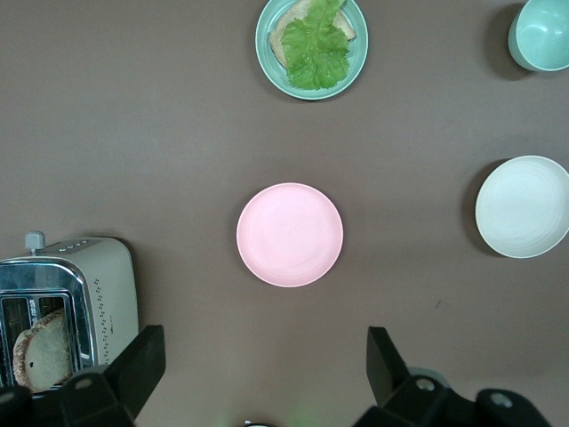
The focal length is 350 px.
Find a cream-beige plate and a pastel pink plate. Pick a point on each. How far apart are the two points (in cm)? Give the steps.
Cream-beige plate: pixel (524, 207), depth ≈ 66.5 cm
Pastel pink plate: pixel (291, 235), depth ≈ 66.5 cm
Difference across the image ≈ 45.7 cm
Depth difference = 66.5 - 66.5 = 0.0 cm
Distance = sqrt(difference across the image^2 + depth difference^2) = sqrt(45.7^2 + 0.0^2) = 45.7 cm
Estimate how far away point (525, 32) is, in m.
0.622
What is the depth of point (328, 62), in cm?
60.5
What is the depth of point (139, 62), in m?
0.616
